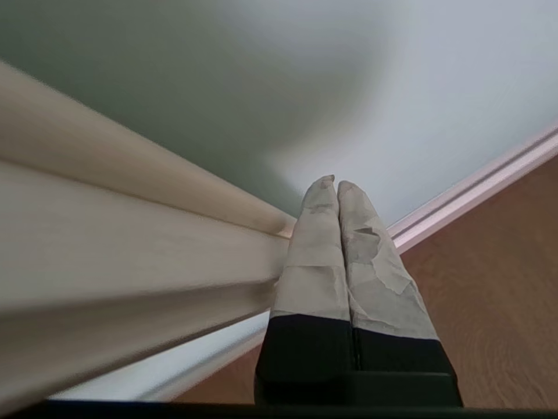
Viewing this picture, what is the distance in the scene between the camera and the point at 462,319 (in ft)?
2.36

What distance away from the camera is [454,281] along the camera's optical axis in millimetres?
734

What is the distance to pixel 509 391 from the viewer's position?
68.6 cm

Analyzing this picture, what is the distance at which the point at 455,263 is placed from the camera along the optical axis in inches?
29.06

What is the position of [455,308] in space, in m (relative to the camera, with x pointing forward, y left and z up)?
(0.725, -0.354, -0.198)

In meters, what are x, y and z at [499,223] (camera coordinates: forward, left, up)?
(0.735, -0.449, -0.029)

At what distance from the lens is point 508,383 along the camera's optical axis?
68.8cm

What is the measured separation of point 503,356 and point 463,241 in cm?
23.3

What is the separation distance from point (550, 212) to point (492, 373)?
0.34 m

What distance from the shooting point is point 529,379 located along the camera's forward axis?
26.88 inches

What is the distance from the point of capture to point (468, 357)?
0.71 metres

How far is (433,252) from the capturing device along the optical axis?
2.460ft

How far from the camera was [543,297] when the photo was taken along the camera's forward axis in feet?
2.29

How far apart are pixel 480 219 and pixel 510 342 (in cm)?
24.6

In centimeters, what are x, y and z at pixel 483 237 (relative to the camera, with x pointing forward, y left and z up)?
(73.6, -41.7, -5.7)
